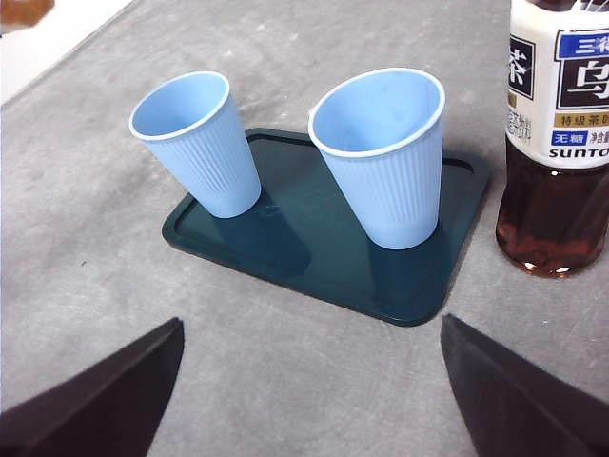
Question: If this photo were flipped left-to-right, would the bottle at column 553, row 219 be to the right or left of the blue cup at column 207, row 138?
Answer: left

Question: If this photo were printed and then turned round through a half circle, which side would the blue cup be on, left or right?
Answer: right

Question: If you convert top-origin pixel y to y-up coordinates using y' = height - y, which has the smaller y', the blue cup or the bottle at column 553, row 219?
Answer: the bottle

